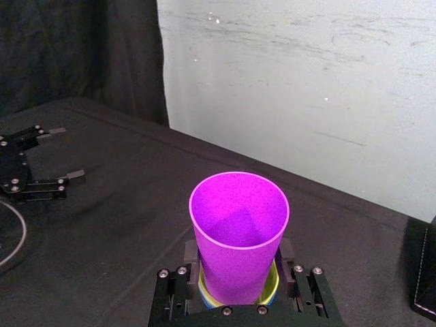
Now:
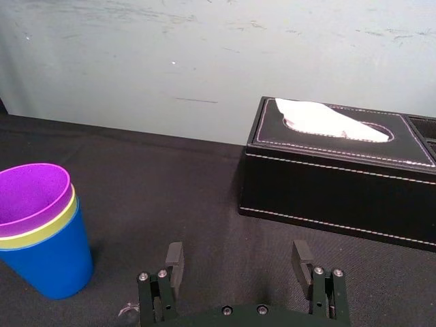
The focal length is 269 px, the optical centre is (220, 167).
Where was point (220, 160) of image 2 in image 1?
[381, 228]
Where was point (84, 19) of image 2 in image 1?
[248, 49]
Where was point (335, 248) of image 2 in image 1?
out of view
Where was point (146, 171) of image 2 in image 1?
[302, 222]
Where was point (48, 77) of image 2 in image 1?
[202, 93]
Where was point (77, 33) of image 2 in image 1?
[238, 60]
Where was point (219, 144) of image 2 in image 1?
[378, 206]
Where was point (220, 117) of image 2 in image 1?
[363, 160]
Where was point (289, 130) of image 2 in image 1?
out of view
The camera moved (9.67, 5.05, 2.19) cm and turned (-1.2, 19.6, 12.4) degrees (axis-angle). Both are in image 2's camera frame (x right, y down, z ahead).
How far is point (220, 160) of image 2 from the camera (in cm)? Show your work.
Match in image 1: (381, 228)
Lens distortion: small
Corrected for the turn = (381, 228) rotated by (1.2, -19.6, -12.4) degrees = (281, 193)
Disparity in x = 281 - 220 = 61 px
Pixels from centre = 281 - 220 = 61 px
Depth = (focal length * move right - pixels from centre * move ahead) / disparity = (269 * 9.67 - 61 * 2.19) / 61 = (2601.23 - 133.59) / 61 = 2467.64 / 61 = 40.5 cm
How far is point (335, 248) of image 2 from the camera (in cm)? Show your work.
Match in image 1: out of view, so can't triangulate
Depth by eye: about 27.8 cm
